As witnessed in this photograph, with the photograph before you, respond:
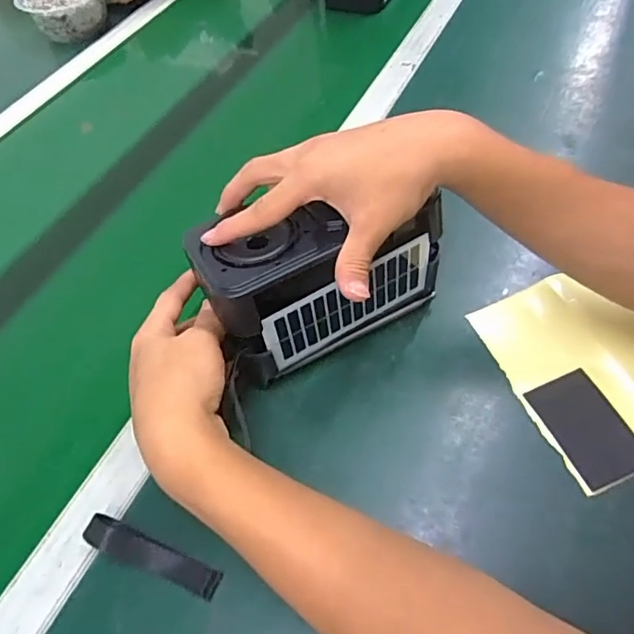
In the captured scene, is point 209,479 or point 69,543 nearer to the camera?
point 209,479

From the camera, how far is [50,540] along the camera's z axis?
14.63 inches

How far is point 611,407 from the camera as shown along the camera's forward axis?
382mm

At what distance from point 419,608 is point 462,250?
0.301 meters

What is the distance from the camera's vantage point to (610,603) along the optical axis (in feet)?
1.055

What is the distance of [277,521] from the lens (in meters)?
0.275

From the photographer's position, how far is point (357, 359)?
1.397ft

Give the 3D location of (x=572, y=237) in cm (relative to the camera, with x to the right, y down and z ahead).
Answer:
(16.2, -5.2, 33.6)

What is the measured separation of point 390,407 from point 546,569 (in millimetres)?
137

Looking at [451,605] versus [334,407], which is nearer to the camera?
[451,605]

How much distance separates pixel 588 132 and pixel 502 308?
0.252 meters

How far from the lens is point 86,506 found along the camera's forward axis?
1.246 feet

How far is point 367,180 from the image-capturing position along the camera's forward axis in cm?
31.2

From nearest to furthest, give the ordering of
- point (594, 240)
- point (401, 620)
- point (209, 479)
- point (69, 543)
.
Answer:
point (401, 620), point (209, 479), point (594, 240), point (69, 543)

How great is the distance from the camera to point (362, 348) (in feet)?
1.412

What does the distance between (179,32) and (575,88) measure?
0.641 meters

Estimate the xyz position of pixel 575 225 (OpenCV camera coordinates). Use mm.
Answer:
(163, -58, 332)

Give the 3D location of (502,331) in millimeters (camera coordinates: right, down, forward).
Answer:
(148, 10, 427)

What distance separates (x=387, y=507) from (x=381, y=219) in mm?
192

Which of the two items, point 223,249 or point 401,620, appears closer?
point 401,620

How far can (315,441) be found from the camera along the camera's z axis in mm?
386

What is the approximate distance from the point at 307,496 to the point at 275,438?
9.3 cm

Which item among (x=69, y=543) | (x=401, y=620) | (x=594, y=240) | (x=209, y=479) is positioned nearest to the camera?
(x=401, y=620)
